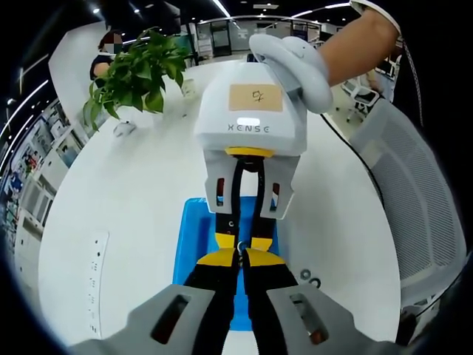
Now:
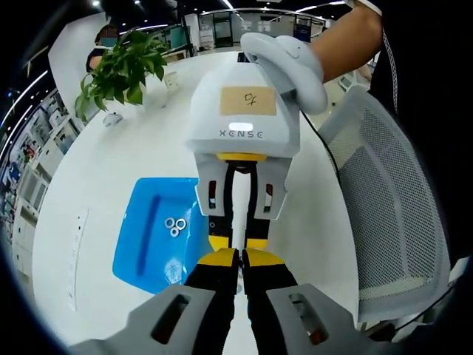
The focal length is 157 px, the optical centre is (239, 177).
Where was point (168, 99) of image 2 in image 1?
[187, 108]
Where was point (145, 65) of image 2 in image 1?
[165, 69]
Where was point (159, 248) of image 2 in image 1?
hidden
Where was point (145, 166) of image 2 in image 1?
[179, 180]
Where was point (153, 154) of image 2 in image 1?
[186, 167]
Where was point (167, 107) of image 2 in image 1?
[188, 116]
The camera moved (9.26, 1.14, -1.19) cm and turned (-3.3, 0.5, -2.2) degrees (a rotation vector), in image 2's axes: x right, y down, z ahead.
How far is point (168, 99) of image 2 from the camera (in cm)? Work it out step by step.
In image 1: (187, 108)
Lens distortion: too large to triangulate
Estimated depth ~ 52.3 cm
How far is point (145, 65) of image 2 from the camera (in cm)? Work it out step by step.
In image 1: (165, 69)
Lens distortion: too large to triangulate
Estimated depth ~ 34.2 cm
